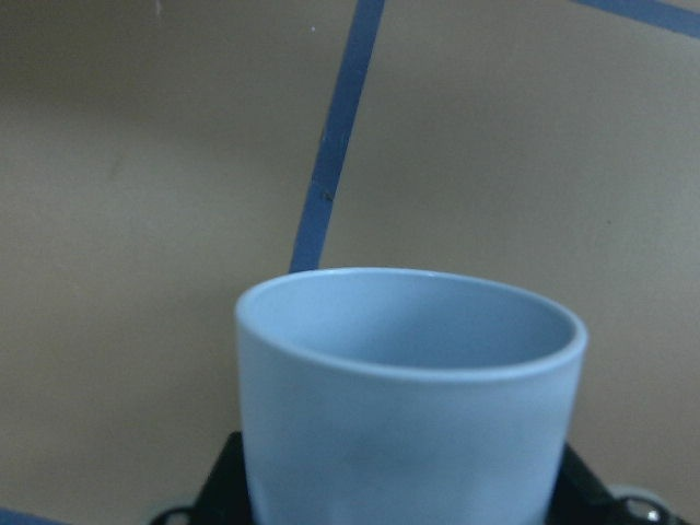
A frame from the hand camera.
What depth would a depth sensor at the camera report for point (188, 456)?
(A) 327 mm (B) 589 mm (C) 1060 mm (D) 182 mm
=> D
How far away does point (544, 119) sit from the point where this was shot?
(A) 194 mm (B) 137 mm
=> A
Say the depth of point (218, 48).
(A) 375 mm (B) 186 mm (C) 92 mm
=> B
Estimate how far from the lens point (398, 255) is.
(A) 346 mm (B) 189 mm
=> B
Compute the depth of point (307, 41) in camera coordinates.
(A) 744 mm (B) 188 mm (C) 95 mm (D) 374 mm
=> B
Give me the range from the camera to point (147, 119).
(A) 183 mm (B) 98 mm
=> A
